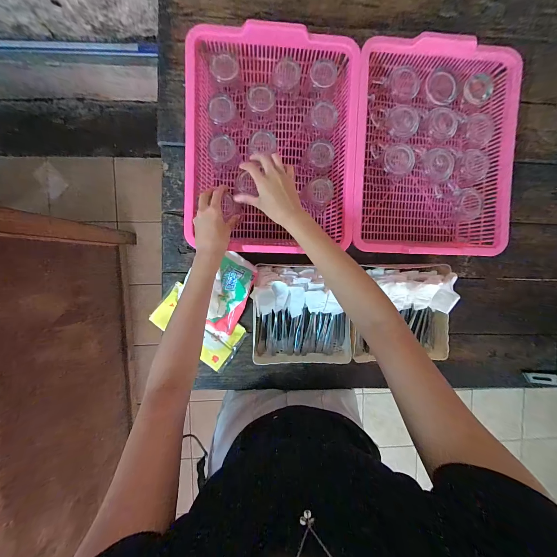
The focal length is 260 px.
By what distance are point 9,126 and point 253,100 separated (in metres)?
1.427

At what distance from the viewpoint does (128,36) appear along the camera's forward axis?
974 mm

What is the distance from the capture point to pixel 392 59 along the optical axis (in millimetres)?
495

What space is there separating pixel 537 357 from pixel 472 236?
318 millimetres

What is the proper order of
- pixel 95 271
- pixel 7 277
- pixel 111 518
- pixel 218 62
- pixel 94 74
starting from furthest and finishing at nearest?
pixel 94 74 > pixel 95 271 > pixel 7 277 > pixel 218 62 > pixel 111 518

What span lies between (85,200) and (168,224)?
109.0 centimetres

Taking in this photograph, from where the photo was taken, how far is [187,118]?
46.5 cm

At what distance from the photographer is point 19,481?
63.7 cm

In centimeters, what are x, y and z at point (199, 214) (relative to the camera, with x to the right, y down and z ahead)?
(-13.3, -10.8, 44.1)

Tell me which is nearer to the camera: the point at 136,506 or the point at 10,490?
the point at 136,506

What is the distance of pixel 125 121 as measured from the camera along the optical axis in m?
1.151

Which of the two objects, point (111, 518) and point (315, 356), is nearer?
point (111, 518)

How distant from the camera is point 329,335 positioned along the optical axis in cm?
59.2

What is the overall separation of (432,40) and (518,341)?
25.99 inches

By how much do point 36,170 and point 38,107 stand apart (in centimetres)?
29.7

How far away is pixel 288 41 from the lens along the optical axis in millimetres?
455

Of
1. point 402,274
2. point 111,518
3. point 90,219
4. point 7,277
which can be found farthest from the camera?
point 90,219

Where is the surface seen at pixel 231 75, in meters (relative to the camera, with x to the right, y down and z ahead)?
(-0.085, -0.369, 0.475)

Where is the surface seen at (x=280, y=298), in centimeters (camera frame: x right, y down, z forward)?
(0.5, 4.2, 53.5)

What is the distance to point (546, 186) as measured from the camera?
62.9 cm

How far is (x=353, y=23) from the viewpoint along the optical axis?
588mm

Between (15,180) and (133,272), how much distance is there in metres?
0.629
